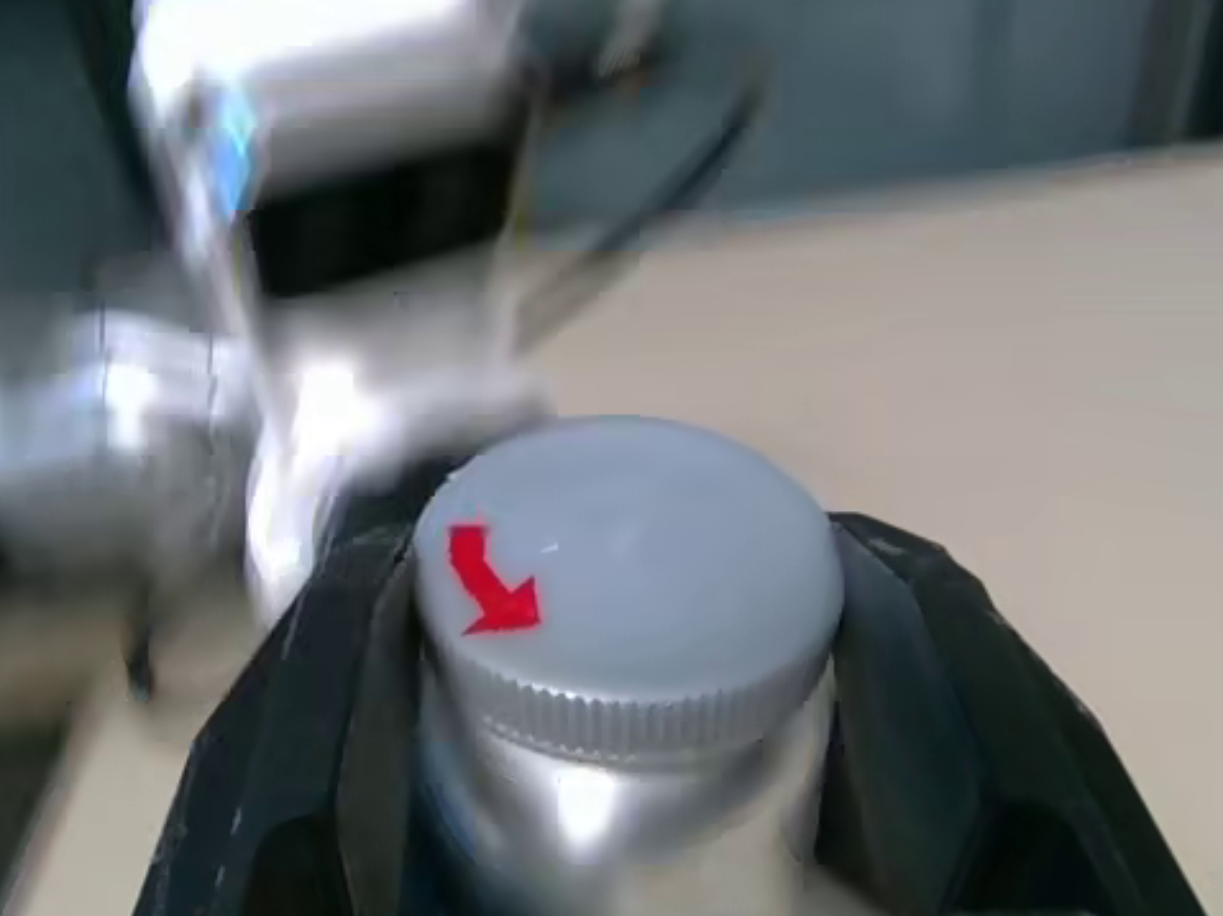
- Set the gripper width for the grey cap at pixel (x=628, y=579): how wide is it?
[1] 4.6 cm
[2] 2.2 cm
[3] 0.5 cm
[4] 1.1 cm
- [1]
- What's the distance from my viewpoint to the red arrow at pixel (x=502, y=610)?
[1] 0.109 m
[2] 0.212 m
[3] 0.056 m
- [1]
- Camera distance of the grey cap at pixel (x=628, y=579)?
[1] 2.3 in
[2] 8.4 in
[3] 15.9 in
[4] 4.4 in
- [4]
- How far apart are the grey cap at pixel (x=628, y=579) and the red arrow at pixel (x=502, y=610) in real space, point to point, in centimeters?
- 1.4 cm
